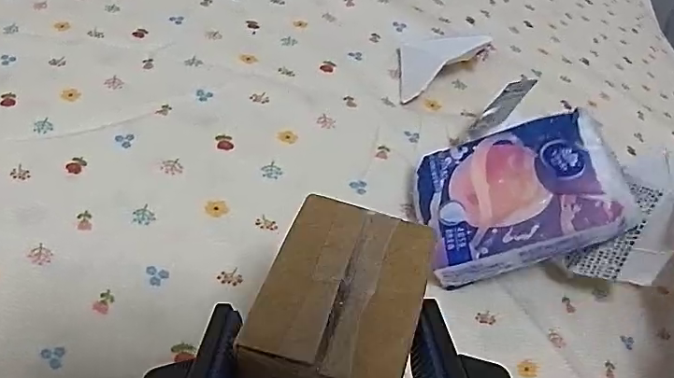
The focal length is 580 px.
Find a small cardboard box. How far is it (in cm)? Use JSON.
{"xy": [324, 336], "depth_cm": 10.5}
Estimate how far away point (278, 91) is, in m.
0.24
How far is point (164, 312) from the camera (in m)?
0.16
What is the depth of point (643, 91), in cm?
35.0
